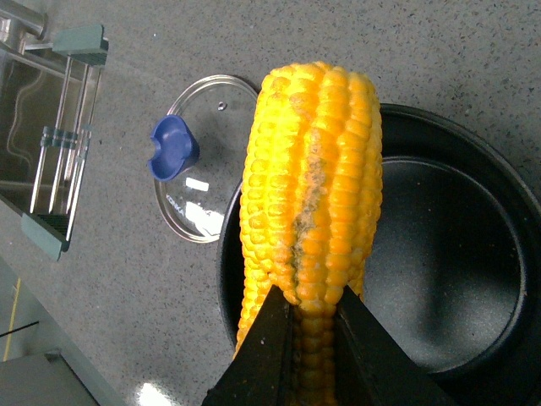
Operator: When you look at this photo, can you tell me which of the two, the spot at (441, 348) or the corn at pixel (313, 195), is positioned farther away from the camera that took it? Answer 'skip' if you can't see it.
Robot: The spot at (441, 348), it's more distant.
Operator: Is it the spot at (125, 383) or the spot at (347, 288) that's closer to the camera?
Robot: The spot at (347, 288) sits closer.
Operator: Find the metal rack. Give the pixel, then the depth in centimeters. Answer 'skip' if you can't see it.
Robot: (51, 144), 58.8 centimeters
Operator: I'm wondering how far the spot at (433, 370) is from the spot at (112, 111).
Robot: Roughly 49.4 centimeters.
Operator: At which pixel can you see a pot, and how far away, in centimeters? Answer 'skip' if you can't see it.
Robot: (473, 253), 20.0 centimeters
